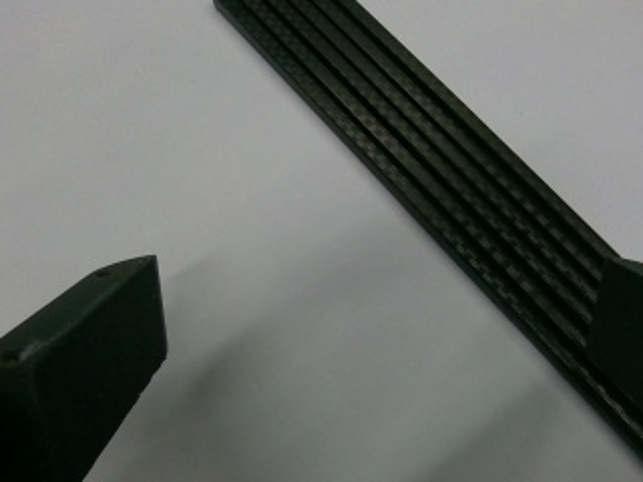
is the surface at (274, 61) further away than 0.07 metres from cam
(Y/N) Y
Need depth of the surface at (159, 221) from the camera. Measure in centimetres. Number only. 12.8
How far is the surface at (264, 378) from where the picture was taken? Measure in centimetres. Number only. 10.9
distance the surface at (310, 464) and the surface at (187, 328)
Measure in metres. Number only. 0.046
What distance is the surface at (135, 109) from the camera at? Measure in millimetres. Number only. 144
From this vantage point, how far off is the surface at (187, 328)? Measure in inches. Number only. 4.5
